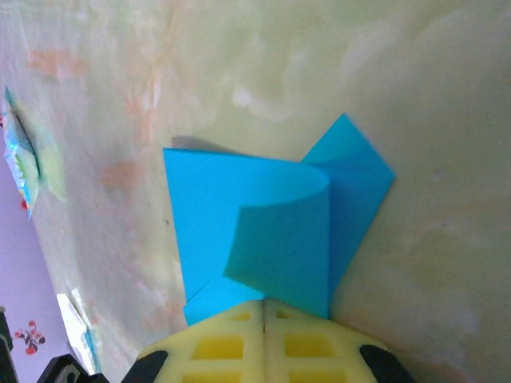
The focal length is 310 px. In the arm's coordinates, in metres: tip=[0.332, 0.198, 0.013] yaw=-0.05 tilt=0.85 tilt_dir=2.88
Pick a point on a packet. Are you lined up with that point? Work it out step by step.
Packet: at (20, 167)
Going straight down, the gripper lands at: (271, 309)
Offset right in the picture ≈ -0.373 m
Offset up in the picture ≈ 0.000 m
Picture right, in the arm's axes = (cos(yaw), sin(yaw)) = (cos(-0.05), sin(-0.05)) = (0.999, -0.050)
Picture up, in the arm's axes = (-sin(yaw), cos(yaw)) = (0.050, 0.999)
Move = offset right × picture right + offset up × picture up = -0.373 × (0.999, -0.050) + 0.000 × (0.050, 0.999) = (-0.373, 0.019) m
Goal = tip + move = (0.332, 0.198) + (-0.373, 0.019) = (-0.041, 0.217) m
Length of the move = √((-0.373)² + 0.019²) = 0.373 m
Lined up (within 0.02 m)? 0.373 ≥ 0.02, so no
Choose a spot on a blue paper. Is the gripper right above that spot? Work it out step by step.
Blue paper: at (263, 224)
Going straight down, the gripper lands at: (271, 309)
Offset right in the picture ≈ 0.002 m
Offset up in the picture ≈ 0.029 m
Picture right, in the arm's axes = (cos(yaw), sin(yaw)) = (cos(-0.05), sin(-0.05)) = (0.999, -0.050)
Picture up, in the arm's axes = (-sin(yaw), cos(yaw)) = (0.050, 0.999)
Move = offset right × picture right + offset up × picture up = 0.002 × (0.999, -0.050) + 0.029 × (0.050, 0.999) = (0.003, 0.029) m
Goal = tip + move = (0.332, 0.198) + (0.003, 0.029) = (0.335, 0.227) m
Length of the move = √(0.003² + 0.029²) = 0.029 m
Lined up (within 0.02 m)? 0.029 ≥ 0.02, so no
